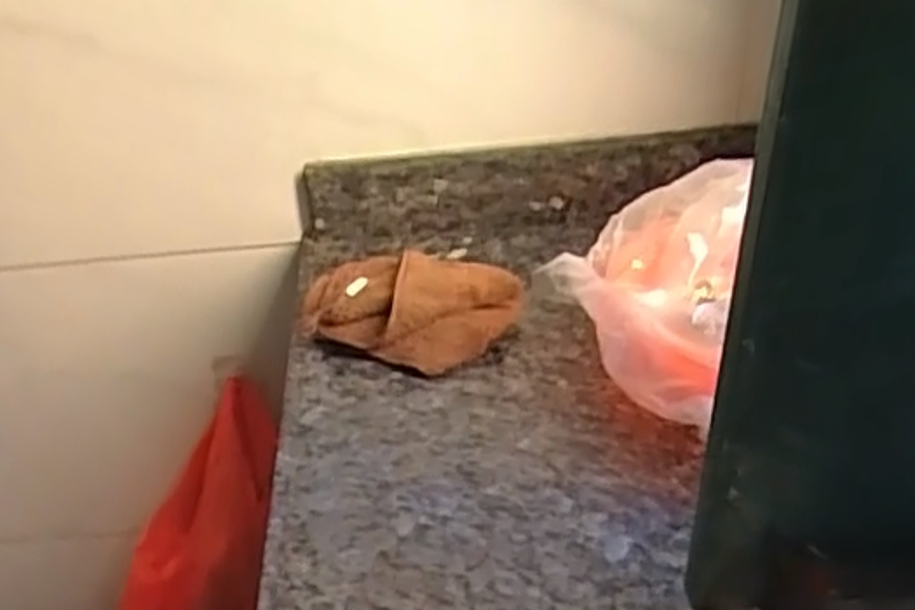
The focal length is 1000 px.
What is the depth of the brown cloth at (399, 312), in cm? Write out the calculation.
Edges: (310, 286), (513, 325)
Actual span ~ 17.7 cm
Span in pixels = sqrt((513 - 310)**2 + (325 - 286)**2) = 207 px
Depth = focal length * actual span / span in pixels = 1000 * 17.7 / 207 = 85.5 cm
